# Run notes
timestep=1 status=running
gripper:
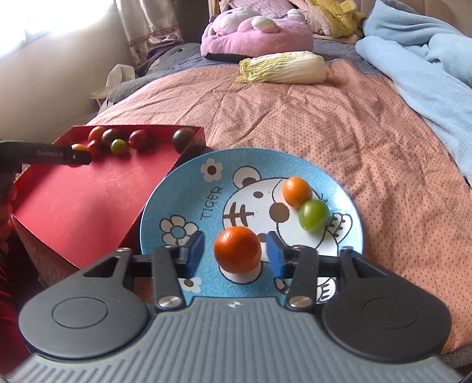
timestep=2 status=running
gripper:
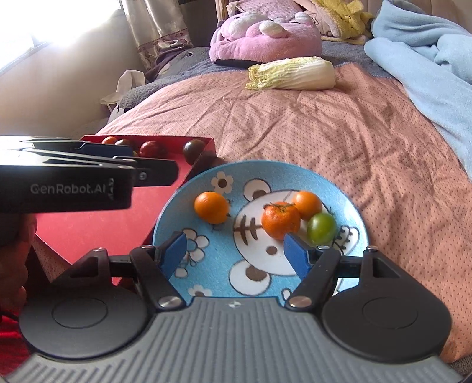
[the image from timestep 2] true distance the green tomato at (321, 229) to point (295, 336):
16 centimeters.
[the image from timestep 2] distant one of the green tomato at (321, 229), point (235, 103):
Point (235, 103).
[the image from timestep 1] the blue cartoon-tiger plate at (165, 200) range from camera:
22 centimeters.
